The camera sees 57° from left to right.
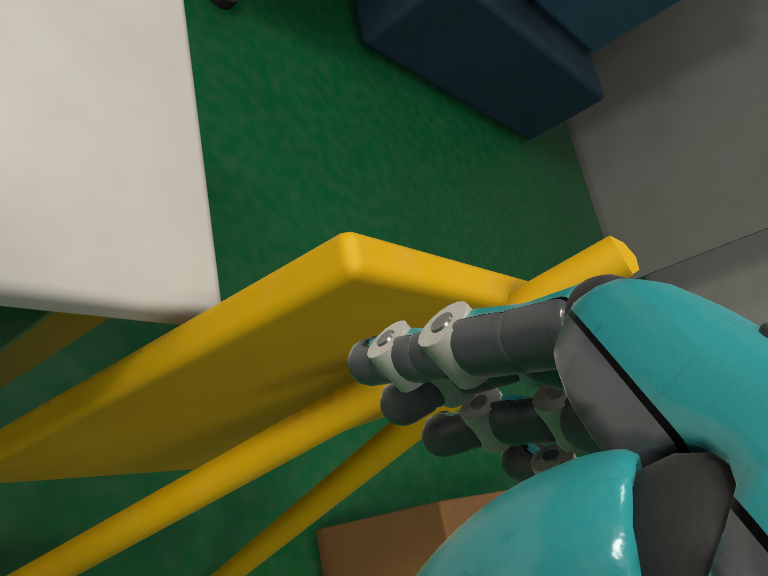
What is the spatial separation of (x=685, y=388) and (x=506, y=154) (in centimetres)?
342.4

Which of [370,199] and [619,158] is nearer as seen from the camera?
[370,199]

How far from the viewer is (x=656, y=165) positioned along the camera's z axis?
12.661ft

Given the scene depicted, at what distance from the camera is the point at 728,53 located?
3.687m

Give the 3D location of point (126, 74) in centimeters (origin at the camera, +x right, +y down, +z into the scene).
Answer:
(-25.9, -21.5, 70.7)

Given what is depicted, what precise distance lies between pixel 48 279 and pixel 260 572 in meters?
1.128

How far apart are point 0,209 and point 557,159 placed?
11.920 feet

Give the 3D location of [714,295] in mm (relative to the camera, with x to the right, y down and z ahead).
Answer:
(1902, 43, 4048)

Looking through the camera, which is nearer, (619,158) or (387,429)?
(387,429)

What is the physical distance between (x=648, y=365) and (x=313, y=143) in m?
2.221

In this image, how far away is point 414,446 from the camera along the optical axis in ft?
6.737

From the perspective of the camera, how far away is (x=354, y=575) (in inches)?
61.55

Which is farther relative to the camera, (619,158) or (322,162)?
(619,158)

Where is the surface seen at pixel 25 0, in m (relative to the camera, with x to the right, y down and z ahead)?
(-0.330, -0.265, 0.648)

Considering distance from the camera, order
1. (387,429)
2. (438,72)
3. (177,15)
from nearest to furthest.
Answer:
(177,15)
(387,429)
(438,72)

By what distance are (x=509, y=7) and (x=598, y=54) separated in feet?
5.403

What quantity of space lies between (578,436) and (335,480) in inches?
36.06

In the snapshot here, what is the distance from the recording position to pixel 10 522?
3.873 feet

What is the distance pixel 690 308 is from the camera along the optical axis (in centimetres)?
7.4

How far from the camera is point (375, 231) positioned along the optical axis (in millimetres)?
2306

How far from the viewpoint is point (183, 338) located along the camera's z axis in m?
0.632

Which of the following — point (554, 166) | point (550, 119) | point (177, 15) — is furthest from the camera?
point (554, 166)

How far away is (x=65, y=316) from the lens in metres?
0.733
